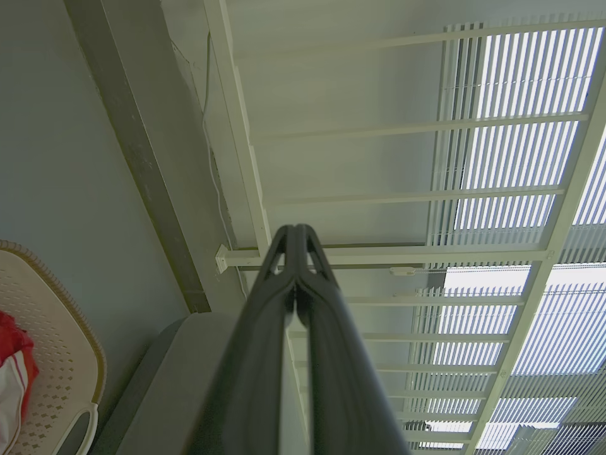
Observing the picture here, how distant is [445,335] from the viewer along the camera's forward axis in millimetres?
1124

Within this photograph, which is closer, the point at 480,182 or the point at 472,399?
the point at 480,182

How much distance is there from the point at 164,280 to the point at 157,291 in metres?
0.040

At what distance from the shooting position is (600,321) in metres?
1.146

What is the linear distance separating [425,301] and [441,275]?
0.102 meters

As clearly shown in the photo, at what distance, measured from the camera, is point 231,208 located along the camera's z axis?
107.4cm

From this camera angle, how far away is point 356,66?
32.89 inches

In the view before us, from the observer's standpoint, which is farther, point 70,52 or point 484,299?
point 484,299

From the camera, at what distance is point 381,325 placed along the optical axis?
1.162 metres

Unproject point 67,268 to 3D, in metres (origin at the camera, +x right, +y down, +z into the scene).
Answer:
(-0.399, 0.071, 0.495)

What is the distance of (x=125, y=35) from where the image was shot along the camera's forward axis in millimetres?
546

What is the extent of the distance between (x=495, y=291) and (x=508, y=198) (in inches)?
14.04

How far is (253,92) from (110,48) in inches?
16.93

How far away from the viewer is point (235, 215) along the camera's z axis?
109.0cm

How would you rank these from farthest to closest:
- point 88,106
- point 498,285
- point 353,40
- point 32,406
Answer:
1. point 498,285
2. point 353,40
3. point 88,106
4. point 32,406

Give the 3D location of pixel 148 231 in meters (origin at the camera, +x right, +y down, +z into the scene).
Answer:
(-0.371, 0.010, 0.716)

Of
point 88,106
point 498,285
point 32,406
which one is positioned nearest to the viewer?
point 32,406

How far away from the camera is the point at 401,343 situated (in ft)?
3.890

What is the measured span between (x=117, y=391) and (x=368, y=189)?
0.867 meters

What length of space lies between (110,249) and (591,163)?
1.062 metres

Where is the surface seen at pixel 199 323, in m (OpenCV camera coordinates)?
(-0.228, 0.212, 0.673)

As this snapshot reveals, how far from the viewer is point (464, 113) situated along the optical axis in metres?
0.768
